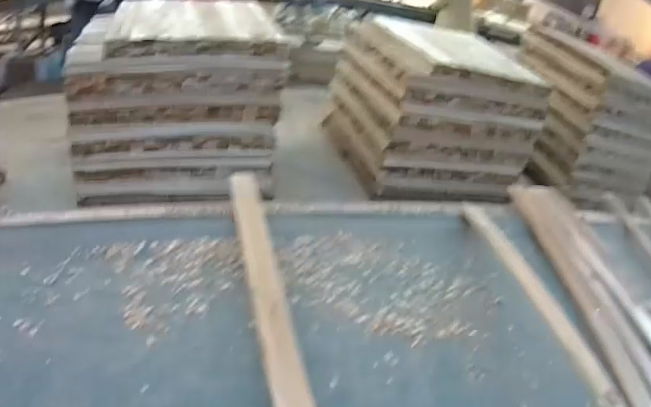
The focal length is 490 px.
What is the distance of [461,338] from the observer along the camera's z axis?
0.915 m

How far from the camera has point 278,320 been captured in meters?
0.802

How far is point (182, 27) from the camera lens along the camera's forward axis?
1986mm

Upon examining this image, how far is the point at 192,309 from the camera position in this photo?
33.47 inches

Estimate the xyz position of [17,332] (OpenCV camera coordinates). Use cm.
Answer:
(-55.0, 21.1, 71.3)

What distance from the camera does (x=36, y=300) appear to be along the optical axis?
78.6 centimetres

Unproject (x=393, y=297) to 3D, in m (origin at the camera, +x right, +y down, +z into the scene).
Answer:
(0.142, 0.191, 0.979)

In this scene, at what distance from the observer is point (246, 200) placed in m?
1.071

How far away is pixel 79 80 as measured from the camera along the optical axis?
5.960 ft

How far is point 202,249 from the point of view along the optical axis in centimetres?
99.2

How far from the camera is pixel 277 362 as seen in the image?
72.8 centimetres
